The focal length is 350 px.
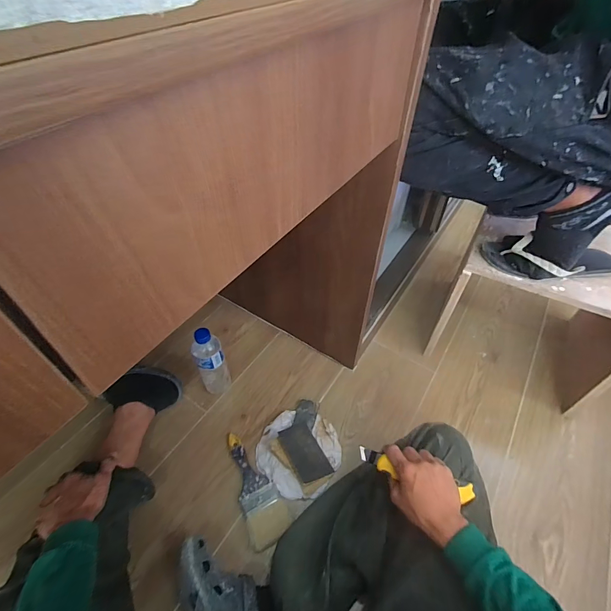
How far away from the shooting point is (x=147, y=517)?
0.674 m

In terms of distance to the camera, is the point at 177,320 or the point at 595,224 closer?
the point at 177,320

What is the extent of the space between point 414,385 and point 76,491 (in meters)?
0.711

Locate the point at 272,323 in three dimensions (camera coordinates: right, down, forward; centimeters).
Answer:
(-9.2, 5.1, 98.7)

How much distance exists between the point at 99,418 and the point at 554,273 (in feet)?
3.179

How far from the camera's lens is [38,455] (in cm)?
68.8

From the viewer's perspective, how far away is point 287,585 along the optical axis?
0.544 meters

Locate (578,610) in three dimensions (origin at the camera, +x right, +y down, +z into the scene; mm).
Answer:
(467, 521, 605)

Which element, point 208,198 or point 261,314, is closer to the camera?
point 208,198

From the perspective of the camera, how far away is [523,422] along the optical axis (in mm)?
823

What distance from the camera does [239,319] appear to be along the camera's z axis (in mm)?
1007

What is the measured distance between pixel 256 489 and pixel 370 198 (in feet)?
1.915

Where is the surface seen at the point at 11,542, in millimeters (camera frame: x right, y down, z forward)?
(-529, 426, 637)

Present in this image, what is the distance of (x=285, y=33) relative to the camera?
213 millimetres

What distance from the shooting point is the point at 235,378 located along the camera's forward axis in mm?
874

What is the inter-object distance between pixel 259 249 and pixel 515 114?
1.310 feet

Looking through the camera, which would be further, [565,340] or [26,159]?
[565,340]

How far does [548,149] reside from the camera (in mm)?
472

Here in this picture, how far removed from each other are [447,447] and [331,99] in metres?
0.542

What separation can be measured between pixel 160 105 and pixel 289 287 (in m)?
0.675

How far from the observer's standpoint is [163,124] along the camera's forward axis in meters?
0.176

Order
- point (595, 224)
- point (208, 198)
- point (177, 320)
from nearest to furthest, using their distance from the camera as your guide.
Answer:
1. point (208, 198)
2. point (177, 320)
3. point (595, 224)

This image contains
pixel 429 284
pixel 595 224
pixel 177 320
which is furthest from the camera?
pixel 429 284
